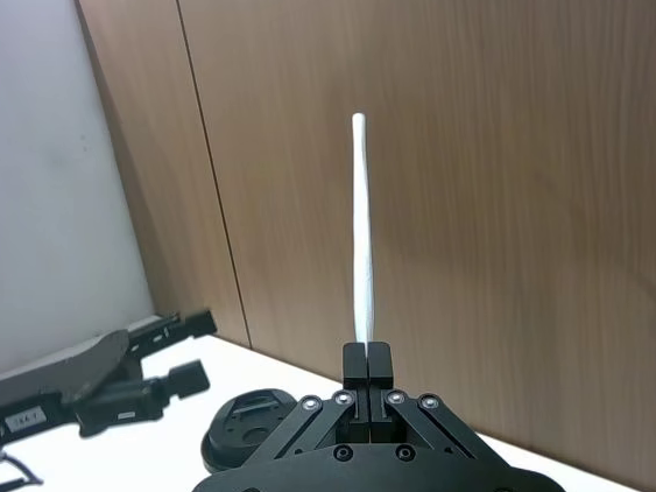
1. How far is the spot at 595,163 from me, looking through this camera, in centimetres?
29.4 centimeters.
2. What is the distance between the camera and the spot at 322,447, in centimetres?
13.1 centimeters.
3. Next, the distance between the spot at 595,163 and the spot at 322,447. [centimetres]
26.4 centimeters.
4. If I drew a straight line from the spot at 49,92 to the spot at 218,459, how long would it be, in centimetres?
75.6 centimeters.
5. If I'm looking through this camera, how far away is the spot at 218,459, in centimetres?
31.7 centimeters.
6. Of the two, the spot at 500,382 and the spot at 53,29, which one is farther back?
The spot at 53,29.
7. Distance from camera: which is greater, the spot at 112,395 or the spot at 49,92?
The spot at 49,92.
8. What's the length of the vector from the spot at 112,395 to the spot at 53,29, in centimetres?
78.8 centimeters.
